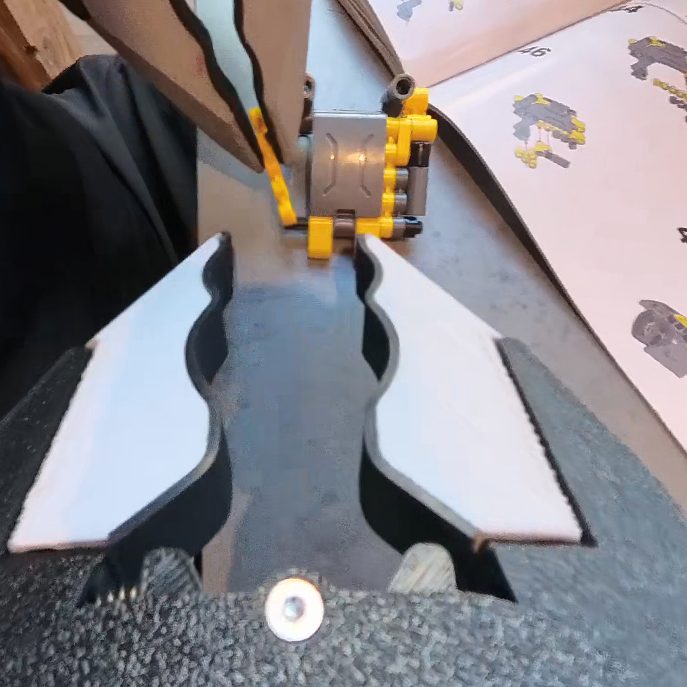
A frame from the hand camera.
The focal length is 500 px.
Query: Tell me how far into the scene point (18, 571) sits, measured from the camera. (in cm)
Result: 5.9 cm
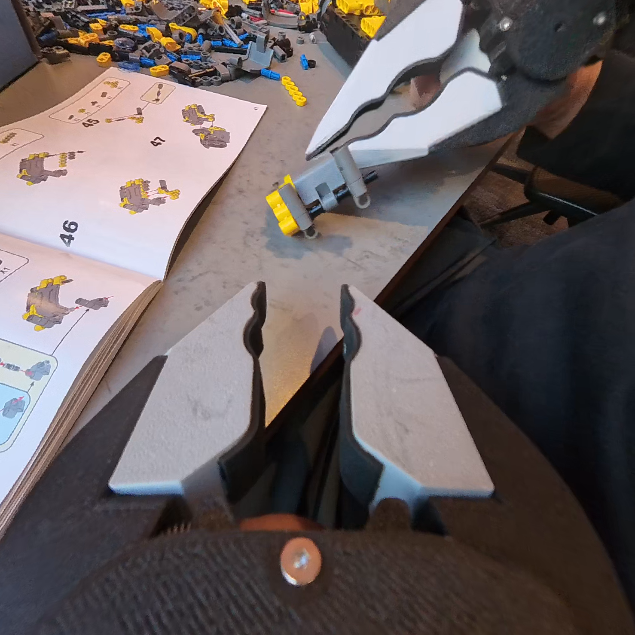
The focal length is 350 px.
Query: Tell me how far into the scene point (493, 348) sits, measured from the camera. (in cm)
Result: 15.1 cm
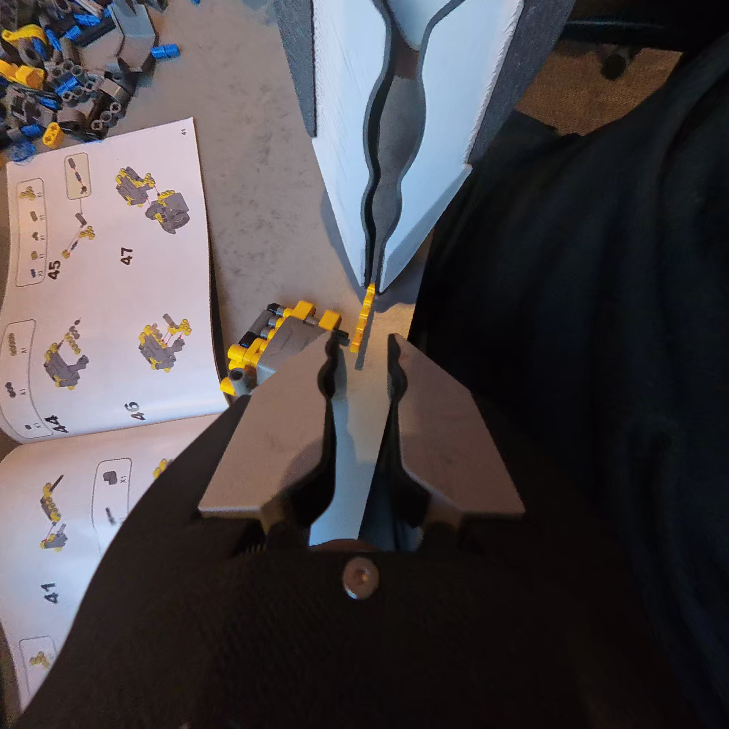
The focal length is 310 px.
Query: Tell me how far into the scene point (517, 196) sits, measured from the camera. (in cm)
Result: 17.2 cm
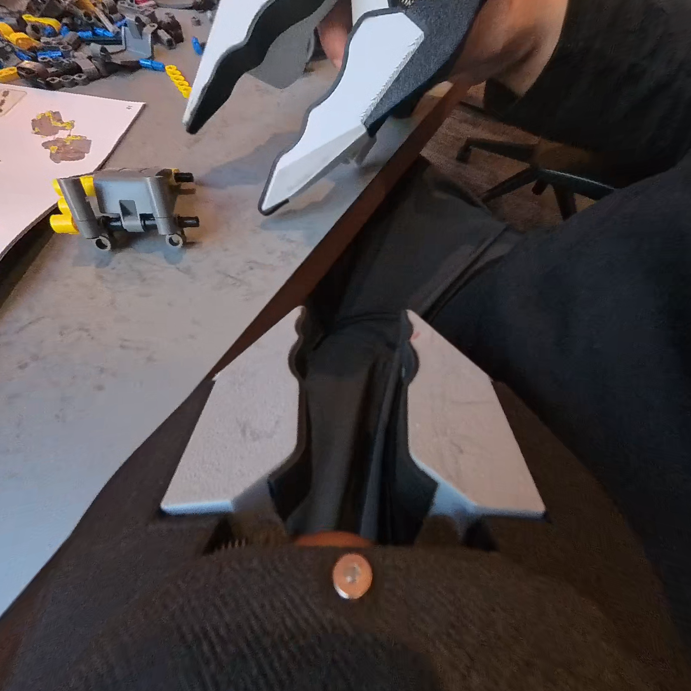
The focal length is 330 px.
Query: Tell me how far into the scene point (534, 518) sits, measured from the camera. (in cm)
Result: 6.0 cm
